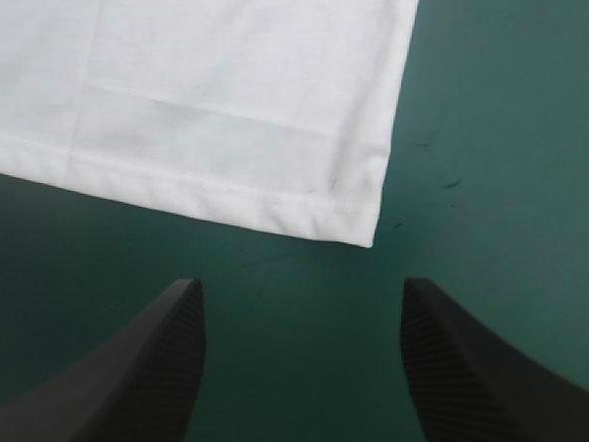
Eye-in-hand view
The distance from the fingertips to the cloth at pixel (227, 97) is 0.150 m.
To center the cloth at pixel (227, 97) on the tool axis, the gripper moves 0.035 m left and 0.028 m up.
